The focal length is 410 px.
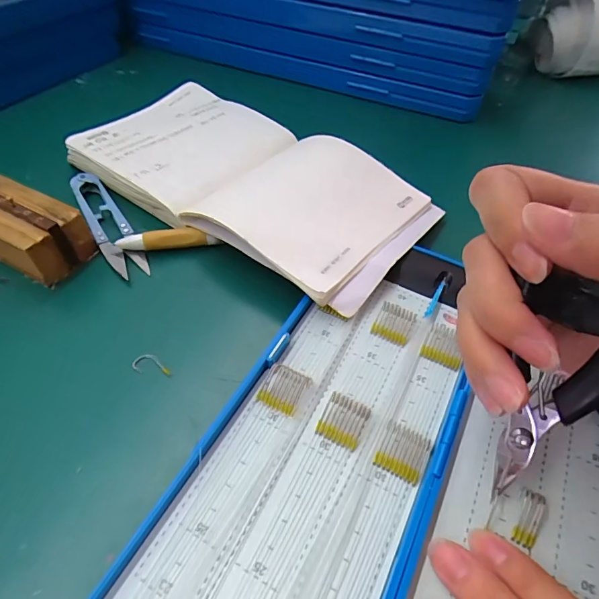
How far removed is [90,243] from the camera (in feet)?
0.82

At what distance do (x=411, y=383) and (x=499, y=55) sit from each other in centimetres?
30.0

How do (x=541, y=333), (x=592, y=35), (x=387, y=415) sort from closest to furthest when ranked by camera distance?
(x=541, y=333), (x=387, y=415), (x=592, y=35)

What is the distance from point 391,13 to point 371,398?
13.05 inches

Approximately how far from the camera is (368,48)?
14.75 inches

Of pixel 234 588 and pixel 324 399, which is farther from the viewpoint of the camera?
pixel 324 399

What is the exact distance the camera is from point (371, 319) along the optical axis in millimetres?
220

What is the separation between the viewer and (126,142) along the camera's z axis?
300 millimetres

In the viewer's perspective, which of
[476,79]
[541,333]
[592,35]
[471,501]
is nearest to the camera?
[541,333]

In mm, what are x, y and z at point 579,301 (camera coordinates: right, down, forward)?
(95, 1, 140)

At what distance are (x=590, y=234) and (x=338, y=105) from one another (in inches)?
13.93

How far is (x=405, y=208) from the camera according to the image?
268 millimetres

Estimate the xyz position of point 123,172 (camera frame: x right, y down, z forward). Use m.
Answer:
(-0.116, -0.084, 0.275)

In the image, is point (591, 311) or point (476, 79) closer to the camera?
point (591, 311)

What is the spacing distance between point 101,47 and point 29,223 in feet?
1.07

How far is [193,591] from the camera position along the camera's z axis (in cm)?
14.2

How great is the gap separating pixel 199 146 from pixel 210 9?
21.5 centimetres

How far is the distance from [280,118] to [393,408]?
0.37m

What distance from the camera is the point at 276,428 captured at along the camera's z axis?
0.593ft

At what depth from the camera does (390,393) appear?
0.19m

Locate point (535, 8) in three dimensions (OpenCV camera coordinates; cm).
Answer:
(23.6, -29.1, 41.5)

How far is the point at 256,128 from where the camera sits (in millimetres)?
326
